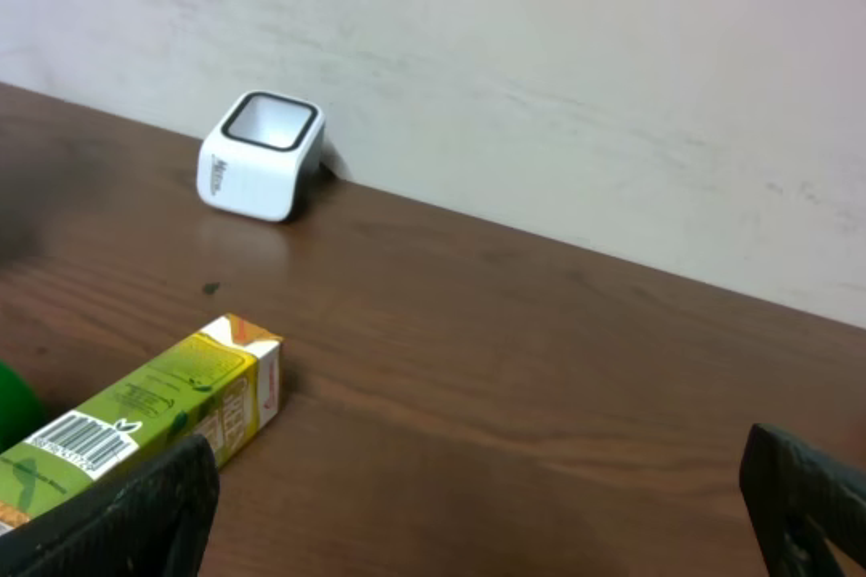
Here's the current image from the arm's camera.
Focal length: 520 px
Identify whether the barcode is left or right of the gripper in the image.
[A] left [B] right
A
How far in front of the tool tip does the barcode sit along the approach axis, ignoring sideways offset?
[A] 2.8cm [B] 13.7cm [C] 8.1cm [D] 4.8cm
C
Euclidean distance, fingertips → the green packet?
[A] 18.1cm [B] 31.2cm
A
